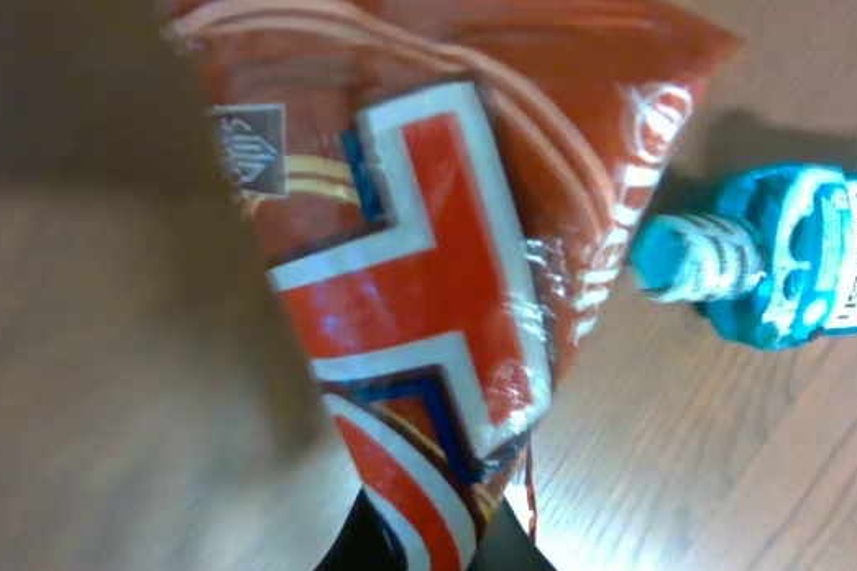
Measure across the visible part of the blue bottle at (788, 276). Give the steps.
Actual size ≈ 7.0 cm
Edge pixels: (788, 166), (788, 347)
Apparent size = 347 - 166 = 181 px
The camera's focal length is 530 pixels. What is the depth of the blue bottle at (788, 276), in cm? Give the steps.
Distance = focal length * actual size / apparent size = 530 * 7.0 / 181 = 20.5 cm
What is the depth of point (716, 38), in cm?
21.1
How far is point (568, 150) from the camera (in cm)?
5.7
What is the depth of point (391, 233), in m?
0.056
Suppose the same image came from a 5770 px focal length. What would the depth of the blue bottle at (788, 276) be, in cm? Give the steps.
Distance = focal length * actual size / apparent size = 5770 * 7.0 / 181 = 223.1 cm
